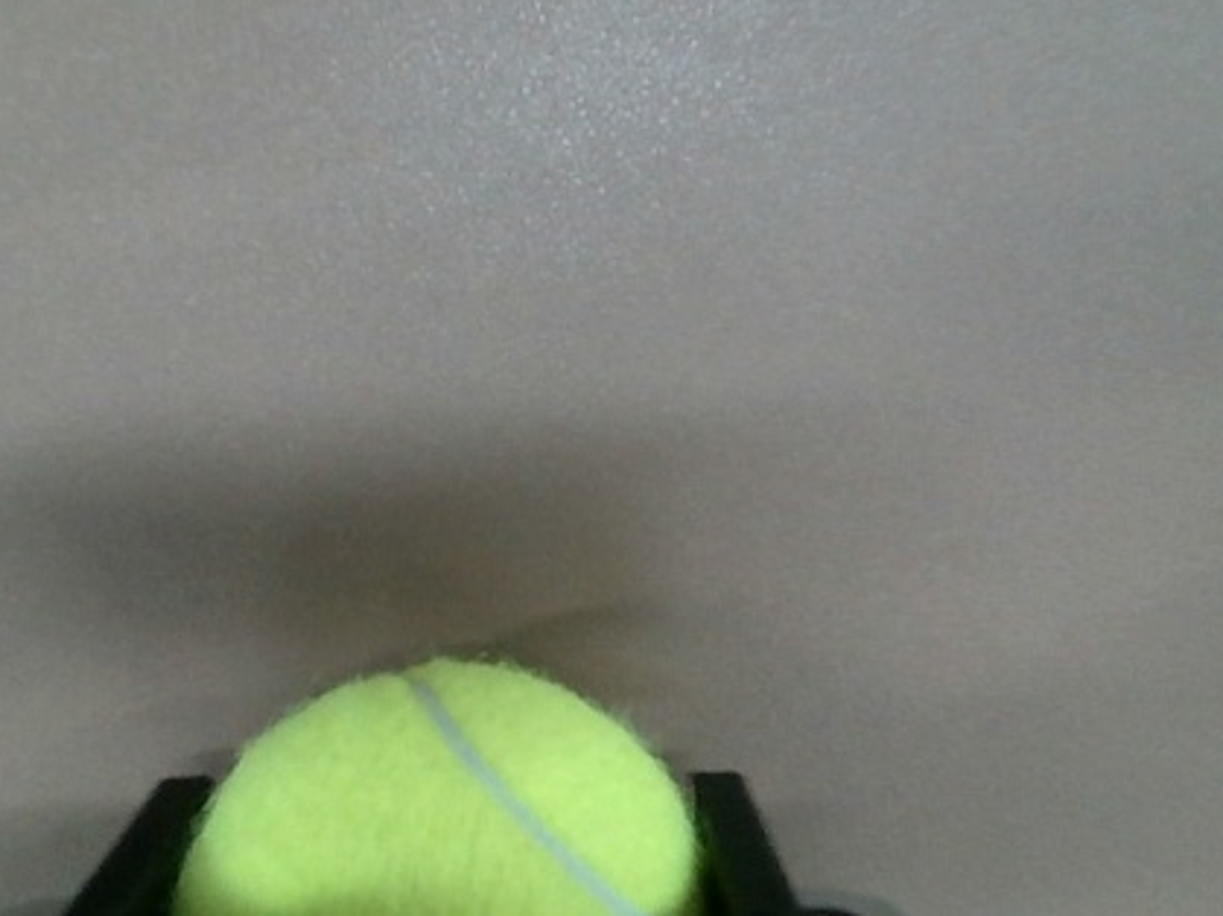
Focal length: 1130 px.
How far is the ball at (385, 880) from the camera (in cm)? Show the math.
True size ≈ 6.0 cm
Endpoints: (176, 880), (699, 880)
Apparent size = 699 − 176 = 523 px
Depth = focal length × true size / apparent size = 1130 × 6.0 / 523 = 13.0 cm
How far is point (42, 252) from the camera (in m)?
0.15
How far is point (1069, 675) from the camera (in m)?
0.17
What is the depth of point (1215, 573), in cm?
16.5
